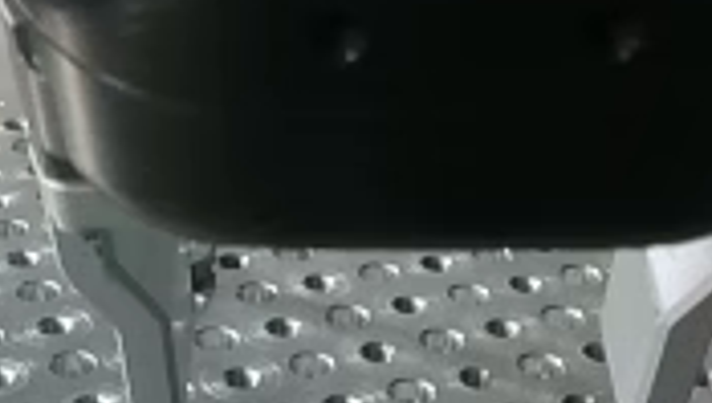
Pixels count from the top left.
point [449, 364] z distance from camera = 24 centimeters
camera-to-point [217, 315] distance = 24 centimeters
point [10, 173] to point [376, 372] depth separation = 6 centimeters
